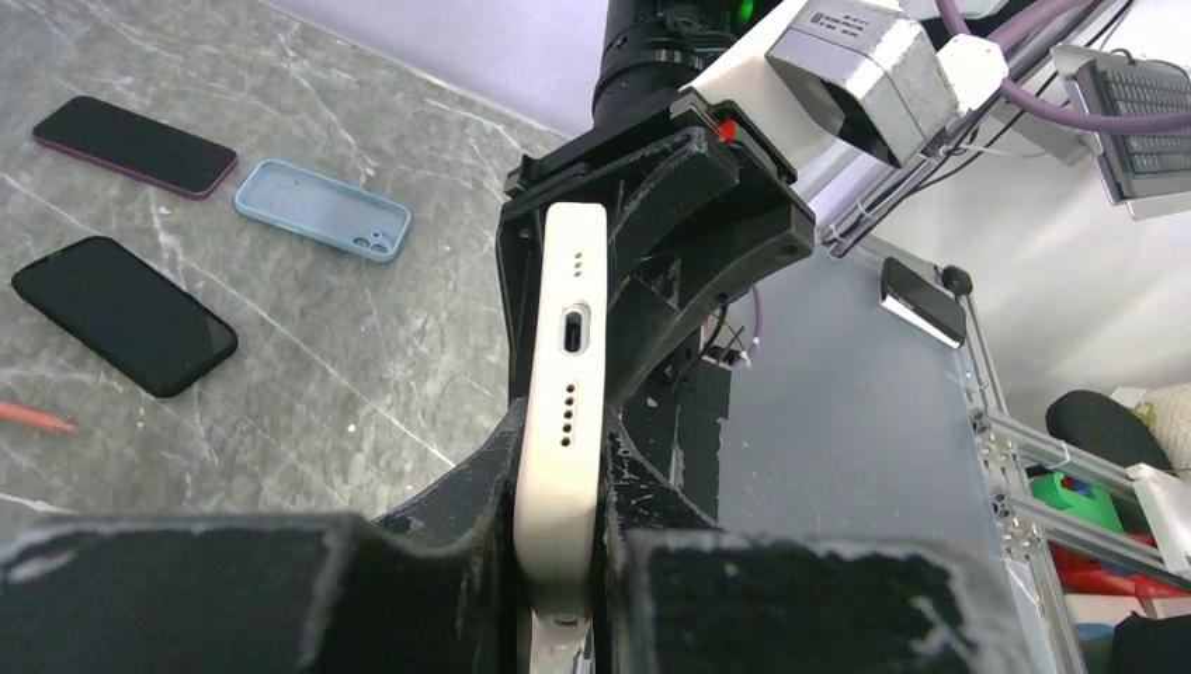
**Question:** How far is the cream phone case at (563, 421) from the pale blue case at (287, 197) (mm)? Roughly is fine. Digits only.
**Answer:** 600

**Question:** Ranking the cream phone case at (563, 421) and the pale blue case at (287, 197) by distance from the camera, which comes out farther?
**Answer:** pale blue case

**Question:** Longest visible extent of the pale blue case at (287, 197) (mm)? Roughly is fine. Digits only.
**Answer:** 157

